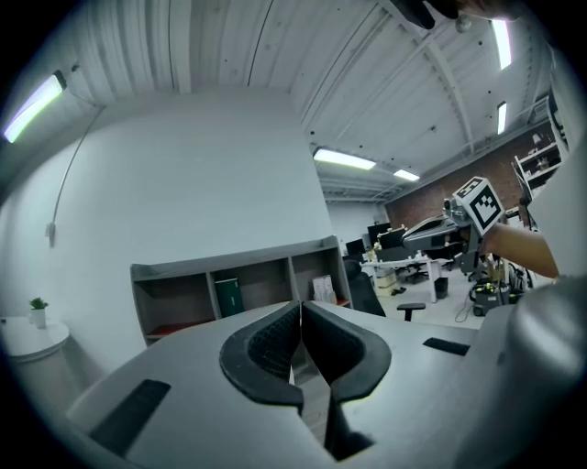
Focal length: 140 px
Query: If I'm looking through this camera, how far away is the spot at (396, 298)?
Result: roughly 226.8 cm
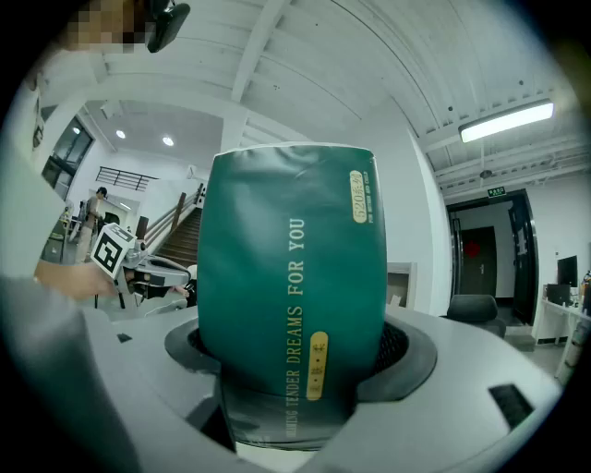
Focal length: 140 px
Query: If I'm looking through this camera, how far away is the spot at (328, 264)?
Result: roughly 6.2 cm
